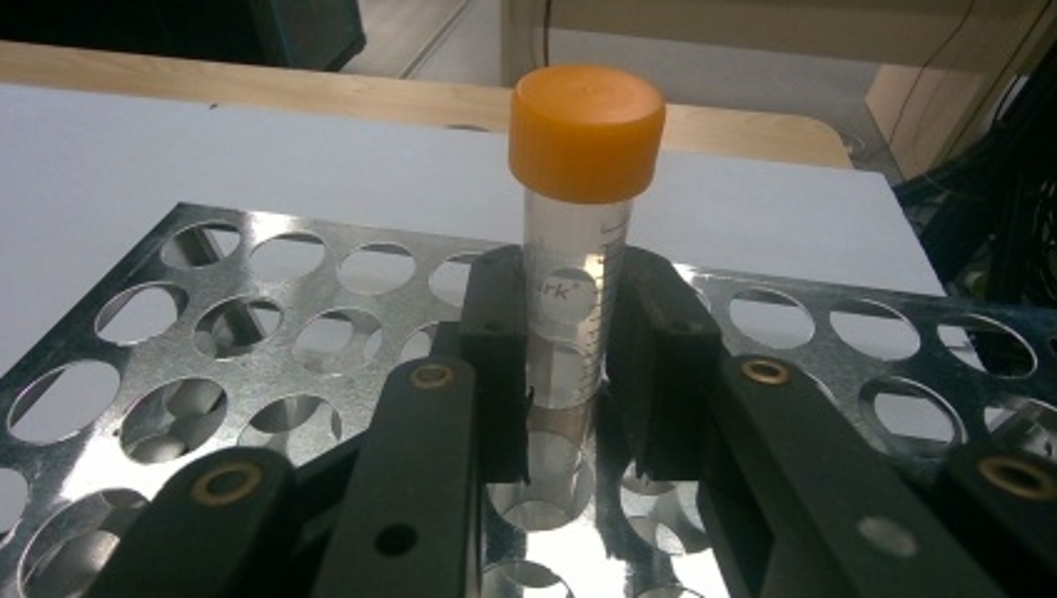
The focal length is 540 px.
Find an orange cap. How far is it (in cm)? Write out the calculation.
Position in the image: (589, 108)
Opposite edges: (513, 130), (659, 139)
Span in pixels = √((659 - 513)² + (139 - 130)²) = 146 px
True span ≈ 1.8 cm
Distance = focal length × true span / span in pixels = 540 × 1.8 / 146 = 6.7 cm
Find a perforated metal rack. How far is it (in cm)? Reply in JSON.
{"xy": [255, 370], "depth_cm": 11.0}
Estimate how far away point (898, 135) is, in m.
1.617
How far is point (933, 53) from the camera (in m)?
1.195
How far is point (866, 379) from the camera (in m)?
0.111
